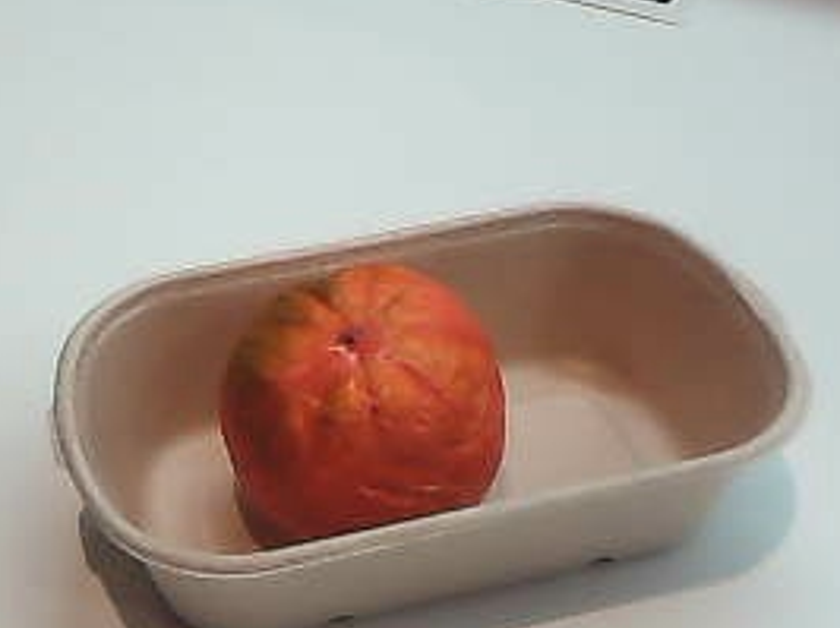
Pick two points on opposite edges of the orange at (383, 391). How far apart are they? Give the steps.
True size ≈ 7.3 cm
Opposite edges: (218, 428), (499, 366)
Apparent size = √((499 - 218)² + (428 - 366)²) = 288 px
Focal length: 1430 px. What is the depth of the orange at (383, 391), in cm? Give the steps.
Depth = focal length · true size / apparent size = 1430 · 7.3 / 288 = 36.2 cm
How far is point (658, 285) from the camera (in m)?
0.416
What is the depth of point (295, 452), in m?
0.350
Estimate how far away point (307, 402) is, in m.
0.347
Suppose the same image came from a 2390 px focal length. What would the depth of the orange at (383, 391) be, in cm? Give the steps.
Depth = focal length · true size / apparent size = 2390 · 7.3 / 288 = 60.6 cm
